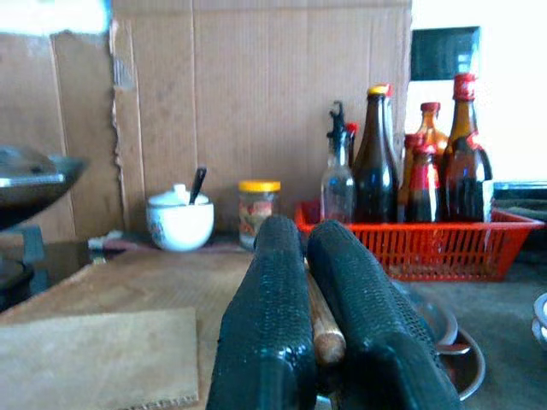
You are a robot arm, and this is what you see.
### Identify the one closer to the camera: the point at (85, 360) or the point at (318, 296).
The point at (318, 296)

### Which is closer to the camera if you compare the point at (49, 19) and the point at (497, 342)?
The point at (497, 342)

### does the point at (432, 40) sit further than 30 centimetres away from the lens
Yes

### distance from camera to the point at (471, 53)? Use centimetres. Say it as you would aloud.
Sixty-one centimetres

